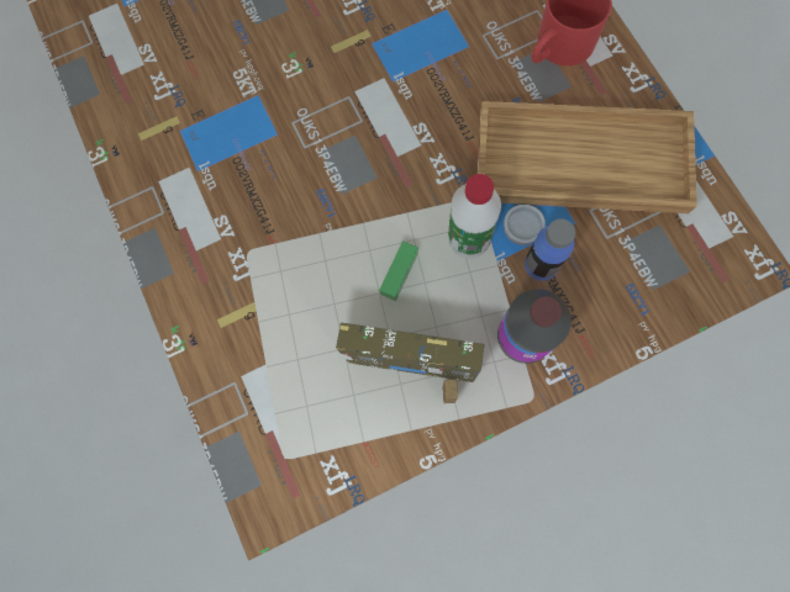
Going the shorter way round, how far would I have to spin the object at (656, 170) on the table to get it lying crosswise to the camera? 5 deg
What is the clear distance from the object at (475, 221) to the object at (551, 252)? 1.9 inches
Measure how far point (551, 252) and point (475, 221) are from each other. 3.7 inches
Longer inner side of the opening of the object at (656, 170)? 10.1 inches
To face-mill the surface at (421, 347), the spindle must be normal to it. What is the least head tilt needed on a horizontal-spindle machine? 90 deg
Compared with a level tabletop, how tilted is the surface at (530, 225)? 0 deg
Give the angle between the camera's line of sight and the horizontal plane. 76 deg
